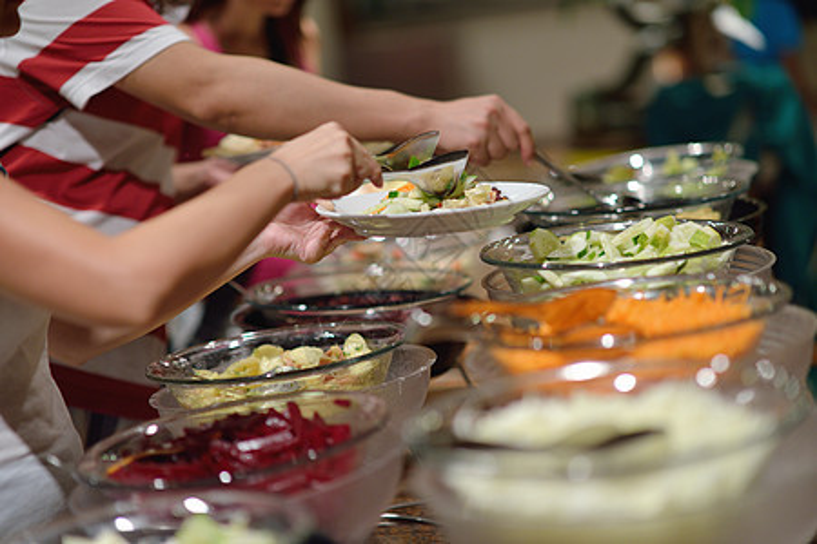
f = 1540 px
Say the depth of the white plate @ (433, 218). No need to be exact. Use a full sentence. The white plate @ (433, 218) is at a depth of 1.4 meters.
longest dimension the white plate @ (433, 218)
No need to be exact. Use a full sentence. Measured along its longest side, the white plate @ (433, 218) is about 0.2 meters.
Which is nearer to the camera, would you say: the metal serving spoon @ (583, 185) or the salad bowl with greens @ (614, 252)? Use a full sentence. Of the metal serving spoon @ (583, 185) and the salad bowl with greens @ (614, 252), the shallower in depth is the salad bowl with greens.
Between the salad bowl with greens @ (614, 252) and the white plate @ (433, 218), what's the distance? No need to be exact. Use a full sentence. The vector from the salad bowl with greens @ (614, 252) to the white plate @ (433, 218) has a length of 0.2 meters.
